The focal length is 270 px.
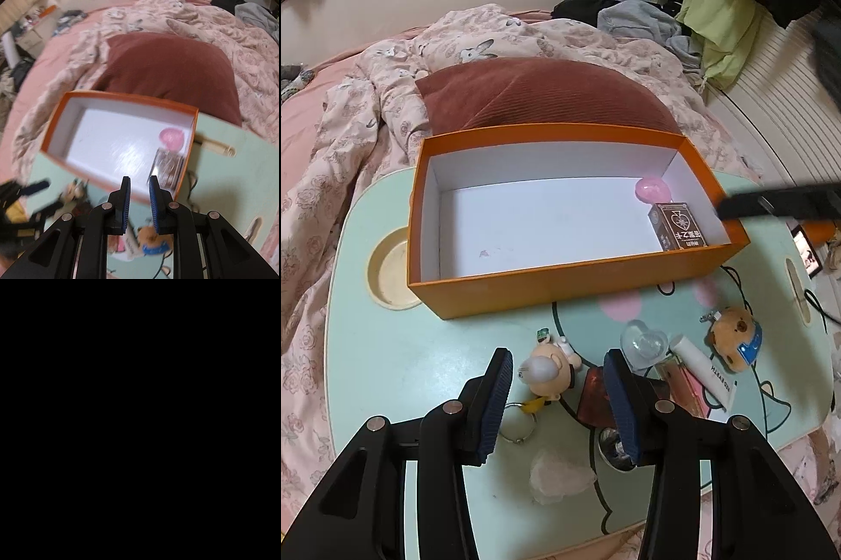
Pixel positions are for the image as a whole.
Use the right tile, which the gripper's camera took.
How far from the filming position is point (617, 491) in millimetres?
142

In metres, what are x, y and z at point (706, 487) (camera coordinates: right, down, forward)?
(0.123, 0.171, 0.145)

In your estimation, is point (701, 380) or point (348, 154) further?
point (348, 154)

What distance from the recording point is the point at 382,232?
0.646ft

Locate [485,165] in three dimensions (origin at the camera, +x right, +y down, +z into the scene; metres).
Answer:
(-0.065, -0.100, 0.209)

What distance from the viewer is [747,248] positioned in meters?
0.250

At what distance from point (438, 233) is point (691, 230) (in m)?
0.219

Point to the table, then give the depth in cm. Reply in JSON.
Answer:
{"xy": [394, 354], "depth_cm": 16.1}

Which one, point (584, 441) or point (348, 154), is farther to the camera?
point (348, 154)

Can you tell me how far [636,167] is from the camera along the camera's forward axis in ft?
0.792

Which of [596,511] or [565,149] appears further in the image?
[565,149]

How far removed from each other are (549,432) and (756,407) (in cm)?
19.5

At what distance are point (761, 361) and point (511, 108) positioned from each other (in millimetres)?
375

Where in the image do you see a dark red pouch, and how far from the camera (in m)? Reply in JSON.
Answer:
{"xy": [592, 397], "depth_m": 0.156}

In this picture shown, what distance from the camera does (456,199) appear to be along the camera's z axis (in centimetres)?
22.0

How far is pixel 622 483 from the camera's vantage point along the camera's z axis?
144 millimetres

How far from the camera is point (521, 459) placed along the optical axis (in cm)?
14.5

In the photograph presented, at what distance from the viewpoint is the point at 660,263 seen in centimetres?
16.7

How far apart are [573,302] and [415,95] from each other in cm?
39.7
